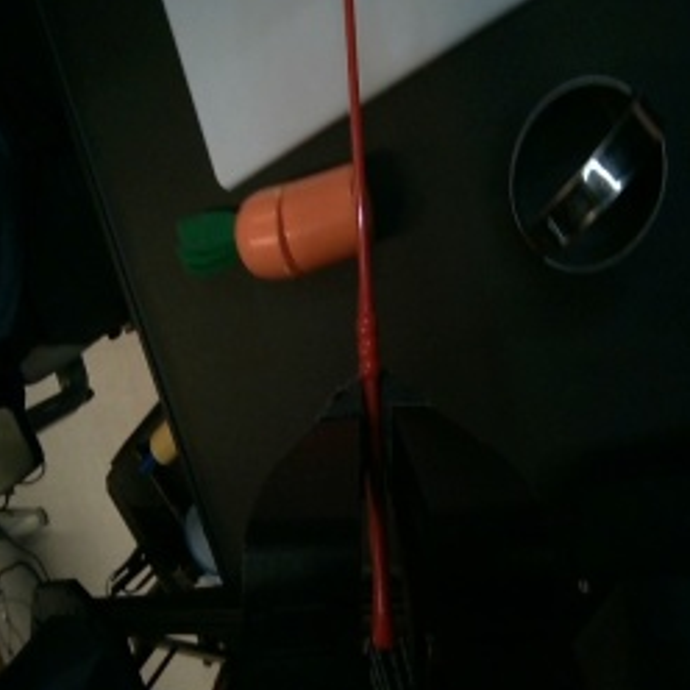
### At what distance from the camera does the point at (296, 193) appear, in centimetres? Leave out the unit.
22.2

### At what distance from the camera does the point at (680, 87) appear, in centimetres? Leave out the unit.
17.6

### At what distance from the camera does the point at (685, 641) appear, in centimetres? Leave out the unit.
18.2

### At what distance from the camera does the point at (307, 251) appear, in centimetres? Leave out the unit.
22.3

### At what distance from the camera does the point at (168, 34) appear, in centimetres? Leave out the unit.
26.4

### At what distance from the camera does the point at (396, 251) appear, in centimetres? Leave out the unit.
23.9

